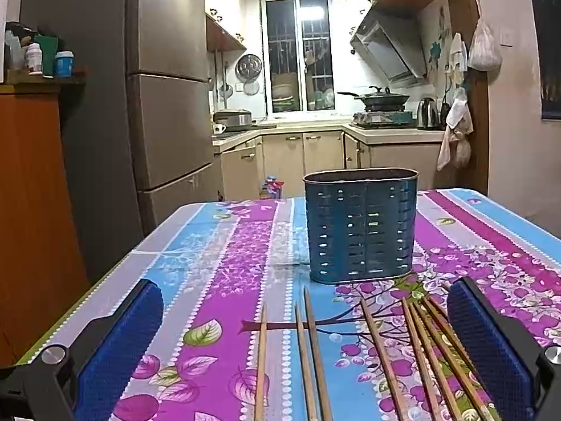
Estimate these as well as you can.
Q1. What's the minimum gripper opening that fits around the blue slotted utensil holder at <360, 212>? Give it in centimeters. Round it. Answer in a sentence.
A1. The span of the blue slotted utensil holder at <360, 212> from edge to edge is 14cm.

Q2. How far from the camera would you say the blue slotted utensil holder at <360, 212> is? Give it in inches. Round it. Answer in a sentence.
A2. Seen from the camera, the blue slotted utensil holder at <360, 212> lies at a depth of 17in.

